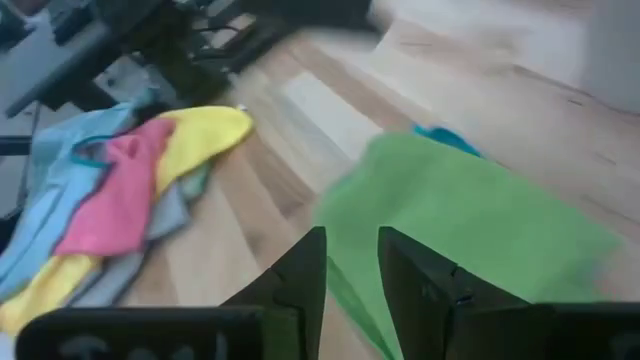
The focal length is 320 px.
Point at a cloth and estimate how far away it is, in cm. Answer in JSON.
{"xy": [105, 233], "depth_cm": 34.3}
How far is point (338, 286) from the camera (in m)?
0.26
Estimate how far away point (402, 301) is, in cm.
8.2
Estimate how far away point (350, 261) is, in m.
0.26
